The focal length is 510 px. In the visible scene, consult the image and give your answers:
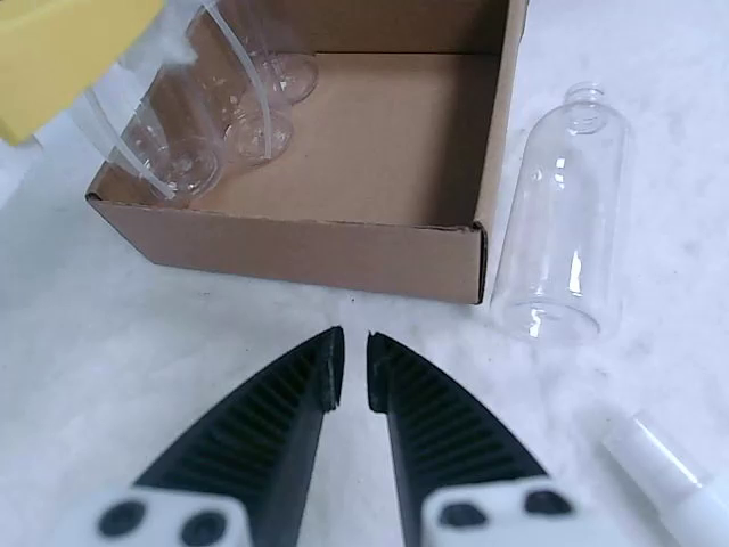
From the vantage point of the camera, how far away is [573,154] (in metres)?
0.239

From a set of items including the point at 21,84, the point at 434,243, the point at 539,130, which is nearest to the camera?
the point at 21,84

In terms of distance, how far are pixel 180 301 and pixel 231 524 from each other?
6.85 inches

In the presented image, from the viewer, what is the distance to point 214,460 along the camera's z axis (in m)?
0.088

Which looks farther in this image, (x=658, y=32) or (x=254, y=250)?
(x=658, y=32)

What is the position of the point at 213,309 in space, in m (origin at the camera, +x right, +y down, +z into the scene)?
(-0.071, 0.016, 0.226)

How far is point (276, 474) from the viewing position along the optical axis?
3.46 inches

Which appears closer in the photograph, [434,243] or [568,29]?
[434,243]

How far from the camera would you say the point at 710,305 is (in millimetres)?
201

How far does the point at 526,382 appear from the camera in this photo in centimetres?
19.4

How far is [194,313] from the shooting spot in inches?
8.91

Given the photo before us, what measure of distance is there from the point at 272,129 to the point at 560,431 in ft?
0.676

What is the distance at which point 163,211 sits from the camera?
19.2cm

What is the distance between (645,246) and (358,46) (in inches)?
7.48

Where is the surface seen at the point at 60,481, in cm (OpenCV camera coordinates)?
(-12.0, 8.0, 19.7)

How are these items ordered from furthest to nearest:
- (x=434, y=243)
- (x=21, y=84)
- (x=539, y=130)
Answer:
1. (x=539, y=130)
2. (x=434, y=243)
3. (x=21, y=84)

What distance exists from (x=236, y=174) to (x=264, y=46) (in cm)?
7.4

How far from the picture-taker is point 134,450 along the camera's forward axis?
0.199 metres

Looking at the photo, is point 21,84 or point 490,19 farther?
point 490,19

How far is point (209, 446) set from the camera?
91mm

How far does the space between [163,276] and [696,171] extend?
0.248 metres

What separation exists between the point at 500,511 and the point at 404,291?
5.42 inches

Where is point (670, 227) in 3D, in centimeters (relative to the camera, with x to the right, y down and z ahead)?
(12.7, -2.0, 22.1)
